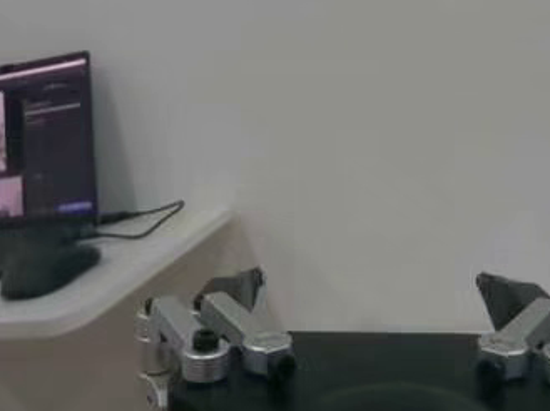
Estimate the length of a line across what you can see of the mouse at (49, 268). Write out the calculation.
Physical span ~ 4.3 cm
Edge pixels: (47, 249), (52, 291)
Span in pixels = sqrt((52 - 47)**2 + (291 - 249)**2) = 42 px
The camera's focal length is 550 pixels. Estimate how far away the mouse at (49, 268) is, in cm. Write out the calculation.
Depth = focal length * physical span / span in pixels = 550 * 4.3 / 42 = 56.3 cm
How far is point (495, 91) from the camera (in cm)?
69.7
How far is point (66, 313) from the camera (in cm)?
47.7
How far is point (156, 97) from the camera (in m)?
0.801
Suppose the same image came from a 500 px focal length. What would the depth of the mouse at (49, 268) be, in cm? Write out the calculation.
Depth = focal length * physical span / span in pixels = 500 * 4.3 / 42 = 51.2 cm
